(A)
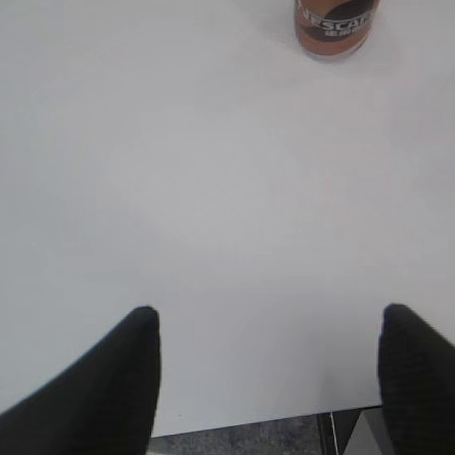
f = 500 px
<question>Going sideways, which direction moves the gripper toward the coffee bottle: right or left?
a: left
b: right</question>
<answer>b</answer>
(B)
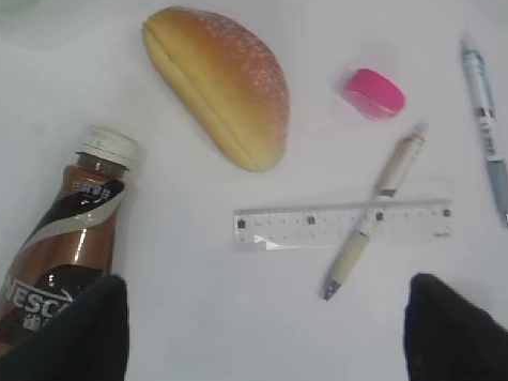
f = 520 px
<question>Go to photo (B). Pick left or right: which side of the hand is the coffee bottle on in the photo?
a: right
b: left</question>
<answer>b</answer>
